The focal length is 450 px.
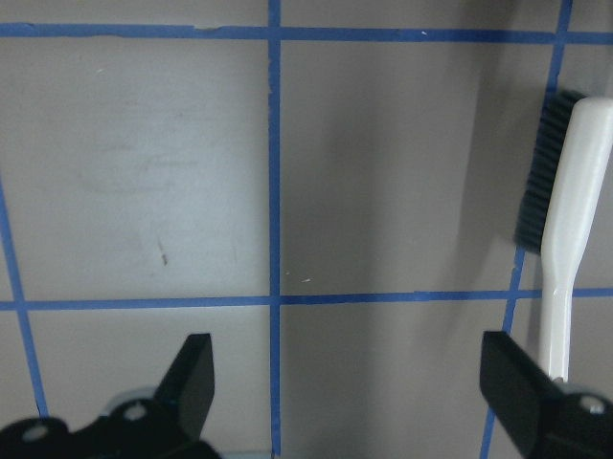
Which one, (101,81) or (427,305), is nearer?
(101,81)

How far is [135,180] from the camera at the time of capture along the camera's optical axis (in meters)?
0.387

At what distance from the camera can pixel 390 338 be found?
45.8cm

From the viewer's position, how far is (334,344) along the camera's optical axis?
456mm

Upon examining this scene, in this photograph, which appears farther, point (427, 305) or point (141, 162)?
point (427, 305)

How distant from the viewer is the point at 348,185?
40.2 cm

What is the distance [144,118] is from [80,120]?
0.168 ft

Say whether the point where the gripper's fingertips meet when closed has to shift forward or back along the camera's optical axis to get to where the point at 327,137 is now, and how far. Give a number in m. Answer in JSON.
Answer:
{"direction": "forward", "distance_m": 0.227}

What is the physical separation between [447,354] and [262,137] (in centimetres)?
29.2

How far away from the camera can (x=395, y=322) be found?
45.2cm

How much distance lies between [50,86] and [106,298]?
0.630 ft

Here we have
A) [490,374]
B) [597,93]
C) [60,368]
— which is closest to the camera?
[490,374]

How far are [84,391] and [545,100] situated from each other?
51.9cm

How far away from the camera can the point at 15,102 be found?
0.360m

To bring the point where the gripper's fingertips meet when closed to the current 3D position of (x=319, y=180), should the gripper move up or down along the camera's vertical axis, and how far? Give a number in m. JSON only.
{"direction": "up", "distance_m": 0.081}

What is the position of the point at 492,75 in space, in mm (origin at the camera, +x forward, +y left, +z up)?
(379, -151, 130)

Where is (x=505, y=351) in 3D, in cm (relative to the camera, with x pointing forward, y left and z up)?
(12.6, -5.4, -3.5)

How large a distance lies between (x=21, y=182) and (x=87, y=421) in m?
0.256

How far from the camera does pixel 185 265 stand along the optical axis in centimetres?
41.6

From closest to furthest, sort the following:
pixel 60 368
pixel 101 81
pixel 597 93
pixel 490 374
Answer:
pixel 490 374 → pixel 101 81 → pixel 597 93 → pixel 60 368

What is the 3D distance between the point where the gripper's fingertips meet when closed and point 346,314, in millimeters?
290

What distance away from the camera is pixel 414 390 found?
0.481m

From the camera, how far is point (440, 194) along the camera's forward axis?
16.19 inches

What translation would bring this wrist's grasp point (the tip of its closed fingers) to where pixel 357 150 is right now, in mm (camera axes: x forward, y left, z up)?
(233, -27, 107)

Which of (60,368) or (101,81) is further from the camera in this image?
(60,368)

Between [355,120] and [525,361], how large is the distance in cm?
29.5

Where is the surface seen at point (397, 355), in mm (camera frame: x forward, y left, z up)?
(465, -87, -132)
